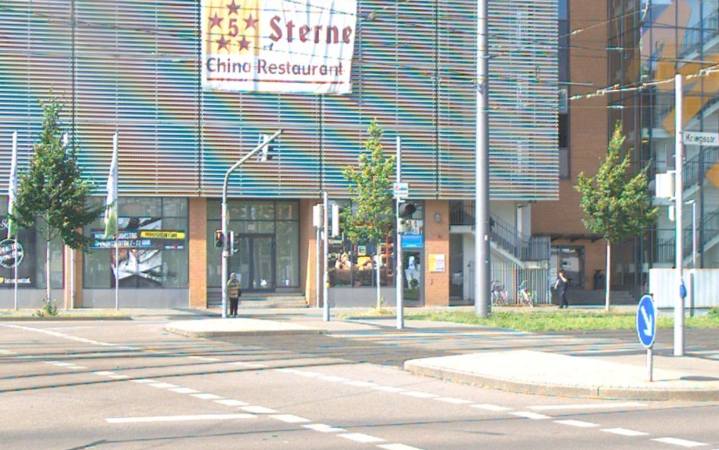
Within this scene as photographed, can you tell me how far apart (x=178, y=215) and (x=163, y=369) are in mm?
36403

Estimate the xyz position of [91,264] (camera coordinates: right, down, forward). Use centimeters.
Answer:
(-1154, 162, 5239)

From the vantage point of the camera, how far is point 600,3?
64253 mm

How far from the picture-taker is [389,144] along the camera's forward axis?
55085 millimetres

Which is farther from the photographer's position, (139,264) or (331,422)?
(139,264)

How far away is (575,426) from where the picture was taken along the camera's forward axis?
455 inches

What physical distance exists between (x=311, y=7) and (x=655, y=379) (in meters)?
41.5

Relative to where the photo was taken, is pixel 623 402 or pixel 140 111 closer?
pixel 623 402

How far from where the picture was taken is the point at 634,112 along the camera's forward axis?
201 feet

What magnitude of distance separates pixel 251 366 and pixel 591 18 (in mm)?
49852

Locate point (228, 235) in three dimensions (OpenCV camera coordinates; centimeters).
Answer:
(-486, 36, 4534)

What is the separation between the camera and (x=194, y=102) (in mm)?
53025

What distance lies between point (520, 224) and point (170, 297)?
17.9 meters

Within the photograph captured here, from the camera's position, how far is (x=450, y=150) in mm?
55827

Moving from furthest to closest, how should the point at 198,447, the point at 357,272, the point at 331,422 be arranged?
1. the point at 357,272
2. the point at 331,422
3. the point at 198,447

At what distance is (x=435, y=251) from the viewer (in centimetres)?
5597

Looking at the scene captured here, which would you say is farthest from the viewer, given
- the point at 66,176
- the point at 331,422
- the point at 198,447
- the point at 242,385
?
the point at 66,176

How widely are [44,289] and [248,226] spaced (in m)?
9.74

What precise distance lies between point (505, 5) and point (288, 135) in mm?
12764

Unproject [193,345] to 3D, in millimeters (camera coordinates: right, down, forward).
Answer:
(-3211, 2215, 23552)

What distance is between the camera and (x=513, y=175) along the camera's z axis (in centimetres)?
5643

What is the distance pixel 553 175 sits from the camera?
186 ft

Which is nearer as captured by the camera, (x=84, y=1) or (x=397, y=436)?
(x=397, y=436)
